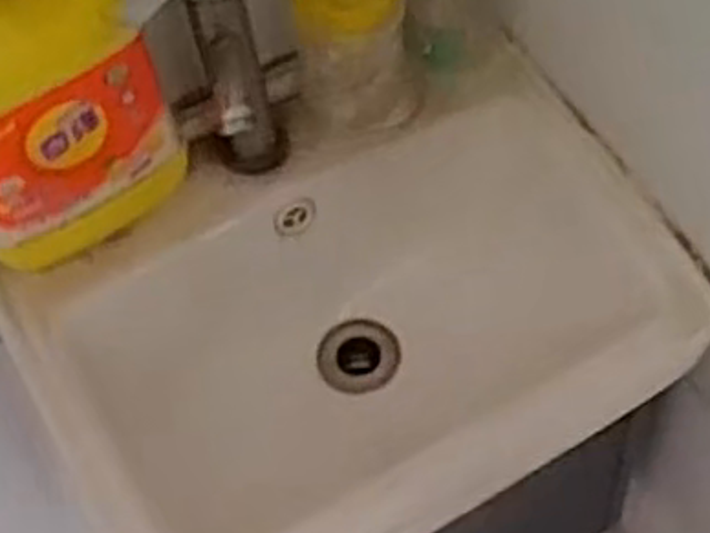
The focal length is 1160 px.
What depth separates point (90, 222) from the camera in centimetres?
82.3

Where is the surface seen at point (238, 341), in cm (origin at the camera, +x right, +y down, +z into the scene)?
(-8.6, 5.6, 89.0)

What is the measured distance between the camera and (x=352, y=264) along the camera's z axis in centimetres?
90.9

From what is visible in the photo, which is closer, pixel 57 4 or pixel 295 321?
pixel 57 4

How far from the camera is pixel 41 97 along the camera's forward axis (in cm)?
71.5

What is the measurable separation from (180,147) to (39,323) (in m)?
0.151

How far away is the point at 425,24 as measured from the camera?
864mm

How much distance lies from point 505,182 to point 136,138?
26.6cm

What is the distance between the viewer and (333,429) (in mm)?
906

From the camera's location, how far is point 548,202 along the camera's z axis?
0.843m

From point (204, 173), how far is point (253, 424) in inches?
7.50

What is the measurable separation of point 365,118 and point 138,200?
173 mm

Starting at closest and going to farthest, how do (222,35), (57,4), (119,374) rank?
(57,4) < (222,35) < (119,374)

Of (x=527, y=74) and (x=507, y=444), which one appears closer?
(x=507, y=444)

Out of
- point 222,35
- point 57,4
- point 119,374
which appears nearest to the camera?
point 57,4

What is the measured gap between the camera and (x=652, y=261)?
80.6 cm

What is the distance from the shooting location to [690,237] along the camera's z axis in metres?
0.832

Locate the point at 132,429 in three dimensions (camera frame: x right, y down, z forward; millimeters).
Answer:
(-155, 115, 849)

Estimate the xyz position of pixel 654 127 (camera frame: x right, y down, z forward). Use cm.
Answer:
(21.6, -10.1, 82.1)

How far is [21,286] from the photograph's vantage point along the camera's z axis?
821mm

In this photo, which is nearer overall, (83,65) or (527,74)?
(83,65)

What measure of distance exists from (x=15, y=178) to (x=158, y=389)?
19.3 centimetres

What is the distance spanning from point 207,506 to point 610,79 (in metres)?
0.428
